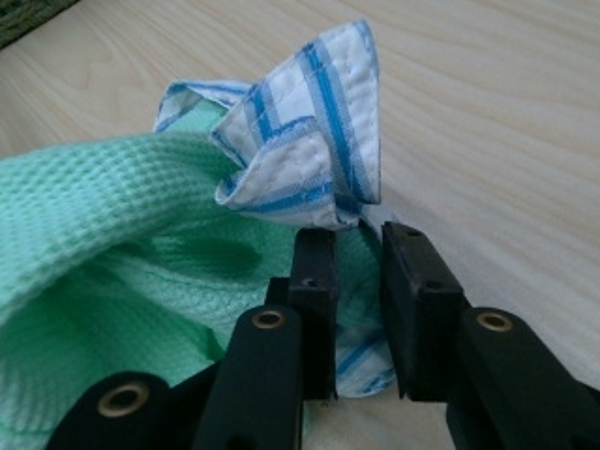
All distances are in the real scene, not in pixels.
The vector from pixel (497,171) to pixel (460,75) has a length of 0.053 meters.
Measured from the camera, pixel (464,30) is 0.189 meters away.
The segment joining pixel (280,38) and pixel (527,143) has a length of 0.135 meters.
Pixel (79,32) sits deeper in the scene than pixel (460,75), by 0.089 meters.
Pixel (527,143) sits 0.152 meters from the camera.
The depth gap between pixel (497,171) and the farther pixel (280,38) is 0.066 meters.
